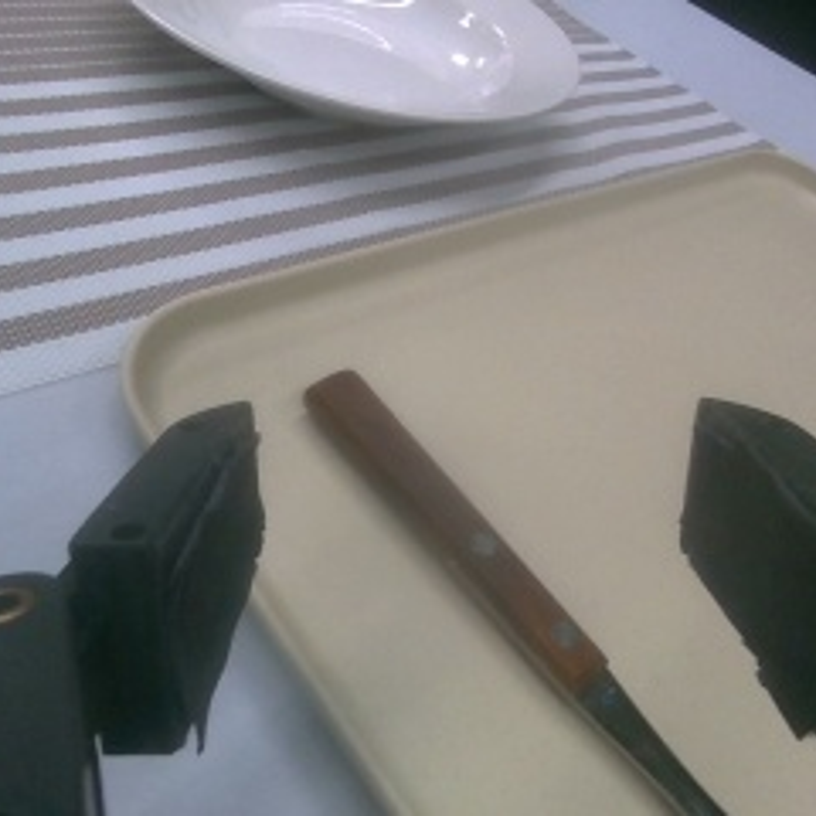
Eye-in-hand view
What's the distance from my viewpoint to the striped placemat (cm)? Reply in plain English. The depth is 24.4 cm.
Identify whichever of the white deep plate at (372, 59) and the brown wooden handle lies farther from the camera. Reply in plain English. The white deep plate is farther.
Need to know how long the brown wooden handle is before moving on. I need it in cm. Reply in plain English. Best guess, 9.9 cm.
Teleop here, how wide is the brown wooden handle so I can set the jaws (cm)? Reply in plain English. Roughly 1.4 cm.
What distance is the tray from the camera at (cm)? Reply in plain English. That's 25.4 cm.
